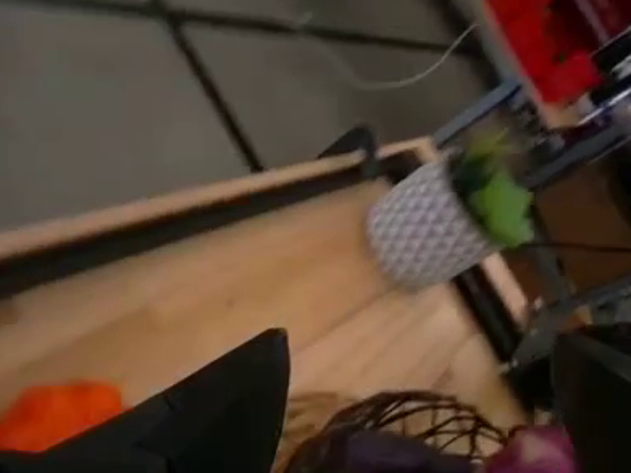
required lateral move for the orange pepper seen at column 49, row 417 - left
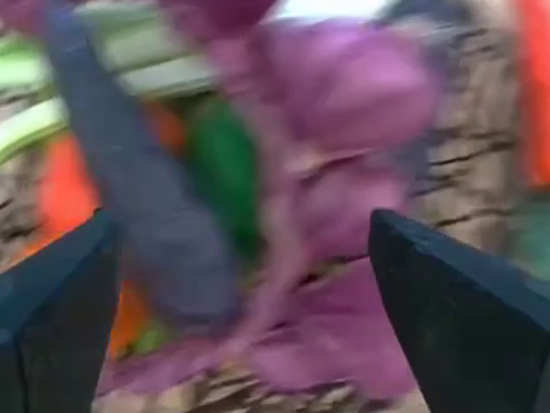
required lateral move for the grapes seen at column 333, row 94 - right
